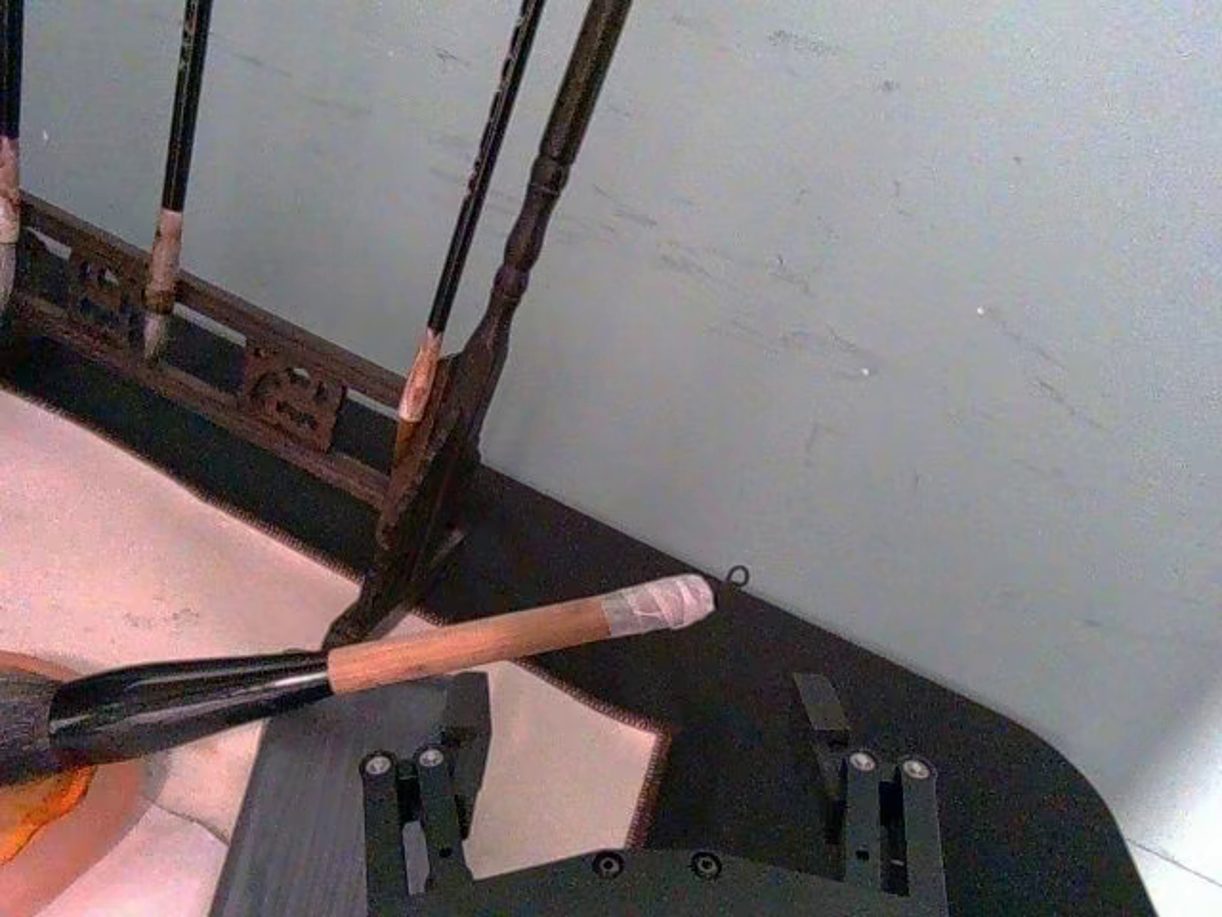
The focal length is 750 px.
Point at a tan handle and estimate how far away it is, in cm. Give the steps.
Position in the image: (673, 602)
Endpoints: (329, 671), (711, 595)
Apparent span = √((711 − 329)² + (671 − 595)²) = 389 px
Real span ≈ 11.5 cm
Distance = focal length × real span ÷ apparent span = 750 × 11.5 ÷ 389 = 22.2 cm
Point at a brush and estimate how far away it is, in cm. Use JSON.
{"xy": [121, 715], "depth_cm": 20.7}
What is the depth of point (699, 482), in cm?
46.4
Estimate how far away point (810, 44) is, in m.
0.365
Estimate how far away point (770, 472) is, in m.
0.449
